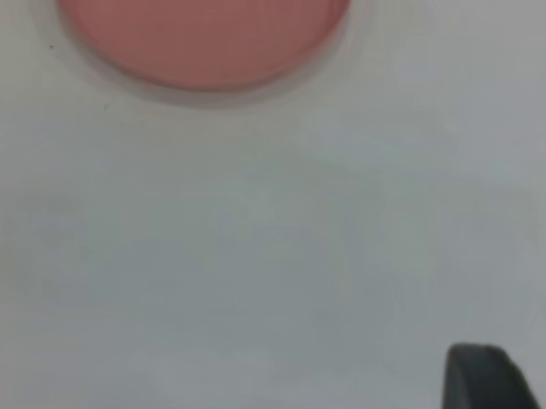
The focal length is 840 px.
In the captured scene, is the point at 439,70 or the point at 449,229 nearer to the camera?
the point at 449,229

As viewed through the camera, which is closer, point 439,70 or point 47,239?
point 47,239

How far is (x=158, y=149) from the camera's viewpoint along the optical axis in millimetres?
505

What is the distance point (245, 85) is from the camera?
0.533m

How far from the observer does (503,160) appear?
52.6 cm

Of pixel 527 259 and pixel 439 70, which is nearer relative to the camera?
pixel 527 259

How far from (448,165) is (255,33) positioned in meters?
0.152

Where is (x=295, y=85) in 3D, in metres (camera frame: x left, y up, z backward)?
(-0.015, 0.076, -0.540)

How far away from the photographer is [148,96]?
52.4 cm

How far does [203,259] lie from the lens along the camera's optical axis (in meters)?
0.470

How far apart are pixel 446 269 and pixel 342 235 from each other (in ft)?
0.200

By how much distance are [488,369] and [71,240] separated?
14.94 inches

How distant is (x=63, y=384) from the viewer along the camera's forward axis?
1.402 ft

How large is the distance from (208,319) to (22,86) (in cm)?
19.3

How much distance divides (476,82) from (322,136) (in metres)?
0.112

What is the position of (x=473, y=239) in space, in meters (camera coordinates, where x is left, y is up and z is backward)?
(-0.115, -0.020, -0.495)

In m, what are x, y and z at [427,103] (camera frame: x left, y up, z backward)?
(-0.098, 0.064, -0.542)

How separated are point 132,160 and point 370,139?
147 mm

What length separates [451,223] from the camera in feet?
1.636

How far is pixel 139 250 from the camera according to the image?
469mm

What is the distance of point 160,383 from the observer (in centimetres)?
43.3
